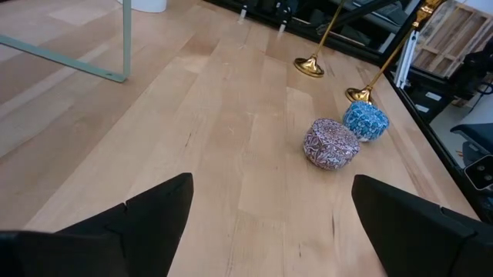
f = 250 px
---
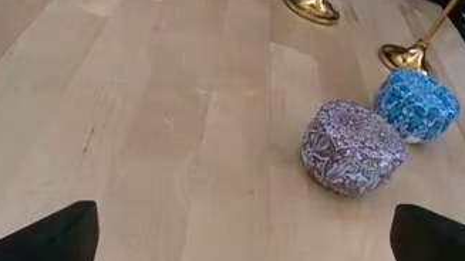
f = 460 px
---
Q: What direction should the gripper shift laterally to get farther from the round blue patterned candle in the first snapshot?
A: left
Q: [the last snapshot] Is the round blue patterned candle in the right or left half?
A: right
